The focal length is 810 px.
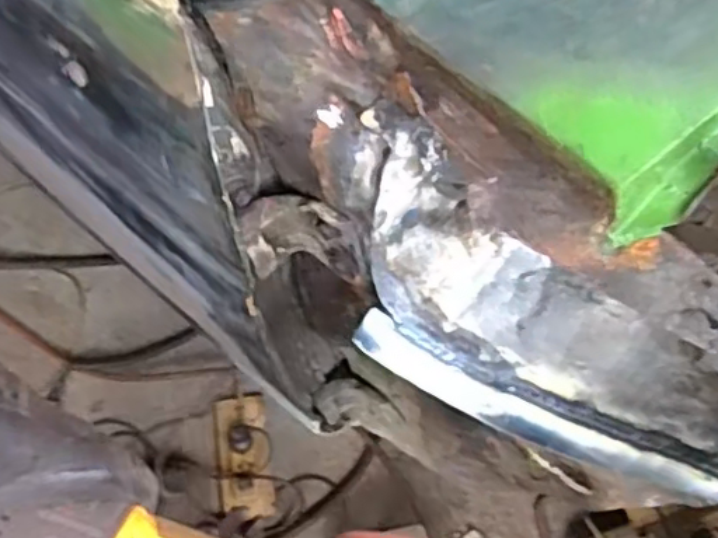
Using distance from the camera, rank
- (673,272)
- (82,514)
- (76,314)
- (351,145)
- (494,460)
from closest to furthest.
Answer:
(82,514) → (673,272) → (351,145) → (494,460) → (76,314)

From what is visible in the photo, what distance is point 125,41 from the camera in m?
0.427

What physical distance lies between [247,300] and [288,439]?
895mm

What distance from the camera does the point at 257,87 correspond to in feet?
1.377

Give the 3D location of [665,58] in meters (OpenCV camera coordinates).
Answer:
(0.145, -0.100, 0.377)

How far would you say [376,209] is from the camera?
428 mm

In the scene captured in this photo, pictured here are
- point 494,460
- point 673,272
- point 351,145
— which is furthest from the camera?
point 494,460

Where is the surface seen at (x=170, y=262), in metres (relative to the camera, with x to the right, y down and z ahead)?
(-0.123, -0.004, 0.541)

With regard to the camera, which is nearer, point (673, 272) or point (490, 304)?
point (673, 272)

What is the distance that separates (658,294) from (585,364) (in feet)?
0.381

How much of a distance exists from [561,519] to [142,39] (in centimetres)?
110.9

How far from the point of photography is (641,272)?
0.374 metres

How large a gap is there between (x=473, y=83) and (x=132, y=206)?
0.251 m

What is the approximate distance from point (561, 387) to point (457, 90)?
189 mm

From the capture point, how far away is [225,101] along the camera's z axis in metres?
0.450

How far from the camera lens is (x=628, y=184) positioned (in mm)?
360

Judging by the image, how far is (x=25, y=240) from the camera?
1.551 metres

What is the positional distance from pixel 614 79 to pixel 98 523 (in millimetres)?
298

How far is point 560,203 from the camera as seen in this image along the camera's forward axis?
38.7 cm

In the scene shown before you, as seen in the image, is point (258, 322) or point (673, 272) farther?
point (258, 322)

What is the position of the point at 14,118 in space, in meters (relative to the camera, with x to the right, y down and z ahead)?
(-0.243, -0.107, 0.594)

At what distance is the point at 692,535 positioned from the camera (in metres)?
1.189

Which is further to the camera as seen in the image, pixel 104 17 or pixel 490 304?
pixel 490 304
